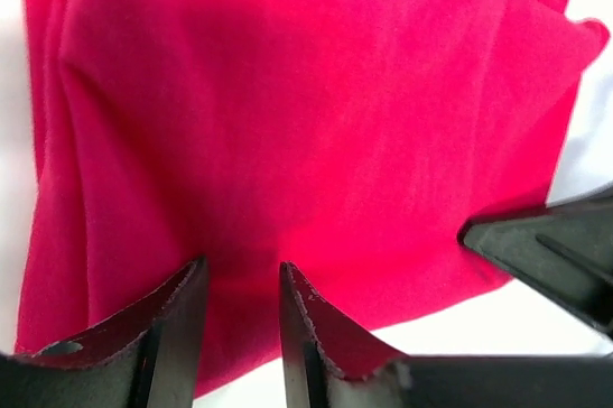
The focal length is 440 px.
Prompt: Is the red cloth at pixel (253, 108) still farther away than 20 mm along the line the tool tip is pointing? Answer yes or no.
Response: yes

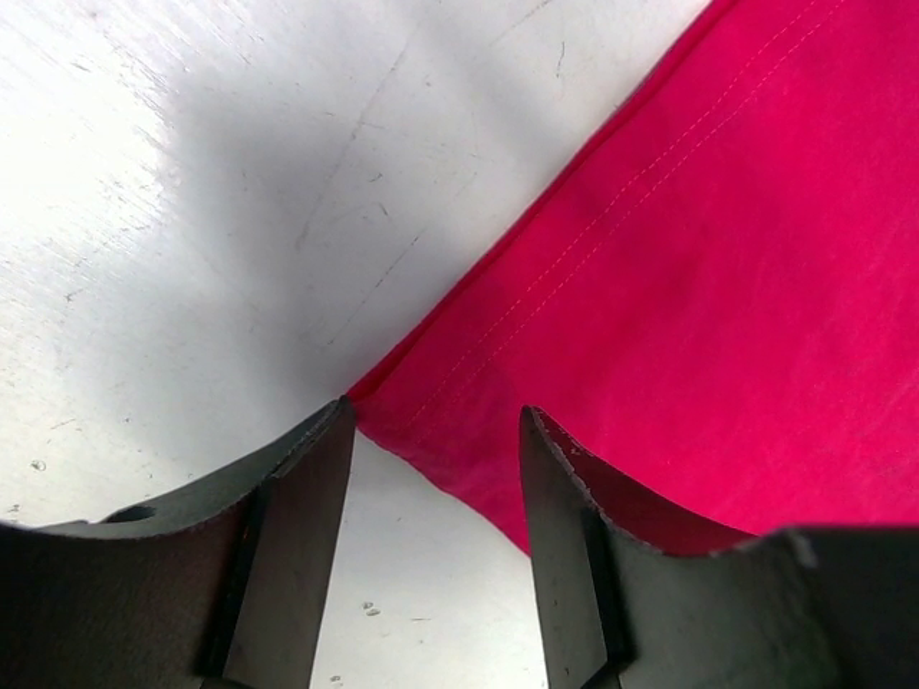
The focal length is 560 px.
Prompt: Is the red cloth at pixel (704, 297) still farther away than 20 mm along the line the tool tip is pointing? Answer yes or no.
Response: yes

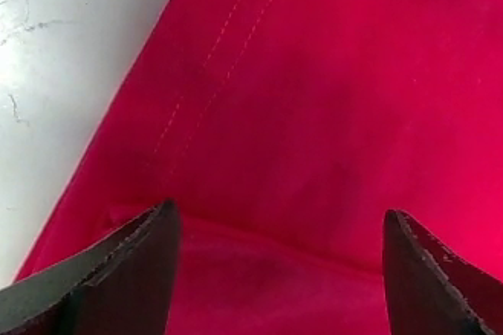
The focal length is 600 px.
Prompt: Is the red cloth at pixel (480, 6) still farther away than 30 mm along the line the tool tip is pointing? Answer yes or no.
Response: yes

